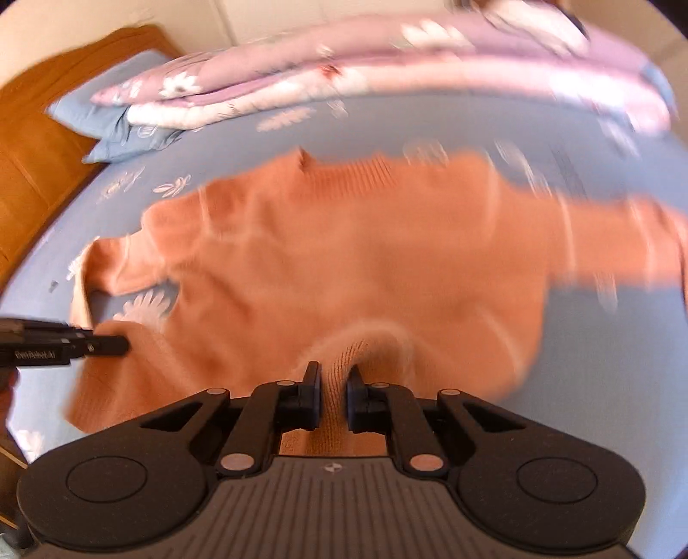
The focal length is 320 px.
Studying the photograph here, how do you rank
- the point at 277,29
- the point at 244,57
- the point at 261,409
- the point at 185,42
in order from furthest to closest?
the point at 277,29
the point at 185,42
the point at 244,57
the point at 261,409

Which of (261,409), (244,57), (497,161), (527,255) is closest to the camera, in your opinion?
(261,409)

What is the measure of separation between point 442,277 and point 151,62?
1505 mm

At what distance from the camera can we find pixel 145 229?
0.37 m

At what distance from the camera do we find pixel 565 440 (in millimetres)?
55

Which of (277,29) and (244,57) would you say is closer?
(244,57)

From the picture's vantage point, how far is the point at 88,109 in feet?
2.47

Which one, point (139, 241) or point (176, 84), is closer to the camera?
point (139, 241)

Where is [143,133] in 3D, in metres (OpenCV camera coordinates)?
(-0.643, -0.547, 0.842)

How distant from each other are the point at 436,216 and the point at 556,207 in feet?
0.47

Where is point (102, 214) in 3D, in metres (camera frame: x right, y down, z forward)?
(-0.531, -0.187, 0.580)

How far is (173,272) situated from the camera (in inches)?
13.41

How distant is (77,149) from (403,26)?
1.20m

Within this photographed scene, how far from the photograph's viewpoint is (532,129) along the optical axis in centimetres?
39.8

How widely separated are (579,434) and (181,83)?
1.14 meters

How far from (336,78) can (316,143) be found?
33.9 cm

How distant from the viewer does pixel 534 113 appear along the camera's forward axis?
1.429 feet

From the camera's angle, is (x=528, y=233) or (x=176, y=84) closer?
(x=528, y=233)

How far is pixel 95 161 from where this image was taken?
2.870 ft

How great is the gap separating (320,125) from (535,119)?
396 millimetres

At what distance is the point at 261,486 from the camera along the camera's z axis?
5.0 cm

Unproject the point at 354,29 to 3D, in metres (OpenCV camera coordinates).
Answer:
(0.048, -0.630, 0.562)

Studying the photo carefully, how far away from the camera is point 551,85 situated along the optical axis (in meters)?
0.49
